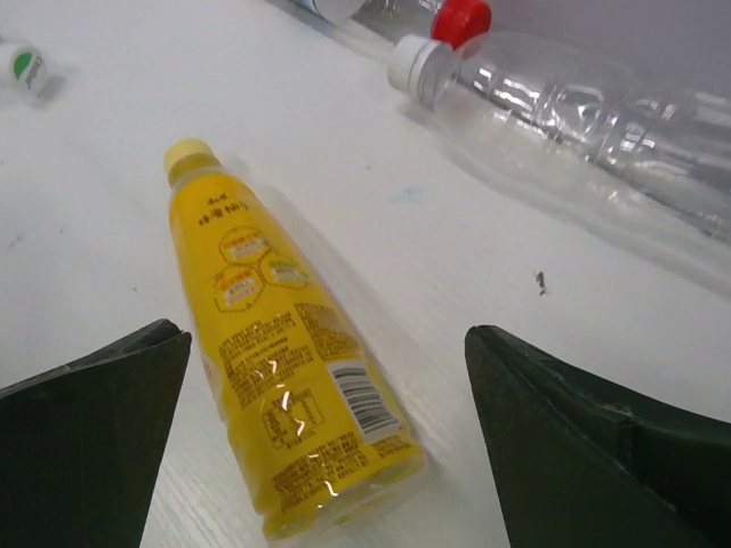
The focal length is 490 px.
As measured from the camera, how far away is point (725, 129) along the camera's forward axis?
9.10 inches

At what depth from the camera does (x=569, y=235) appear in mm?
257

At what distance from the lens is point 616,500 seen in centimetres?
7.4

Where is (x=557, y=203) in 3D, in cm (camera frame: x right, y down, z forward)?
(10.0, -3.7, 26.3)

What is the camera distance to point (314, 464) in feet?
0.54

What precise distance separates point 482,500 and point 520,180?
0.16 metres

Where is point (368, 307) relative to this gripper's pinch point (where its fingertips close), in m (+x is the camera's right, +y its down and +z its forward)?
(0.013, 0.000, 0.109)

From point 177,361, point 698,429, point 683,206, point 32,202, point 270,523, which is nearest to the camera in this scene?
point 698,429

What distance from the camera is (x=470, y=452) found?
225 millimetres

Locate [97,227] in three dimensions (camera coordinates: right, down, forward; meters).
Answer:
(-0.171, -0.030, 0.303)

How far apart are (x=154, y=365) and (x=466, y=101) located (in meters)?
0.23

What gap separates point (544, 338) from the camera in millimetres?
239

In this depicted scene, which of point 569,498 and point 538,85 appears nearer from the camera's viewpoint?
point 569,498

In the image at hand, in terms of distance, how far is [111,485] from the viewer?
0.10m

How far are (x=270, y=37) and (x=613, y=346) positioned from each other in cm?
29.2

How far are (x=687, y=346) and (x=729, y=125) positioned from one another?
101 millimetres

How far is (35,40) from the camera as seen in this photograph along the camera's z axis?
1.259 feet

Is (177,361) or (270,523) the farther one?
(270,523)

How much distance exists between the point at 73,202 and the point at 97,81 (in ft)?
0.34

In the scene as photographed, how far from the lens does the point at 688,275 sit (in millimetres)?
241

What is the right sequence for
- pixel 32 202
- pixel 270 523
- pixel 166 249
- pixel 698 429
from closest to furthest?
pixel 698 429, pixel 270 523, pixel 166 249, pixel 32 202

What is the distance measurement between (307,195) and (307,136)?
43 millimetres

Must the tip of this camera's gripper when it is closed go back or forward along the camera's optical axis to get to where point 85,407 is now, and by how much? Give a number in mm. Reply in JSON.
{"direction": "back", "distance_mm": 61}

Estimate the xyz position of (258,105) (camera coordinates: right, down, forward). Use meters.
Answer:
(-0.071, -0.111, 0.320)

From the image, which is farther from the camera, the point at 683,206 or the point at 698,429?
the point at 683,206

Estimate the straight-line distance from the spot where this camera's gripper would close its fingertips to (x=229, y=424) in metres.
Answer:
0.07

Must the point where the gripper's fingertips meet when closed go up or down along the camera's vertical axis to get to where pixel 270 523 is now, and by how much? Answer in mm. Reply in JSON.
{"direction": "down", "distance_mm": 68}
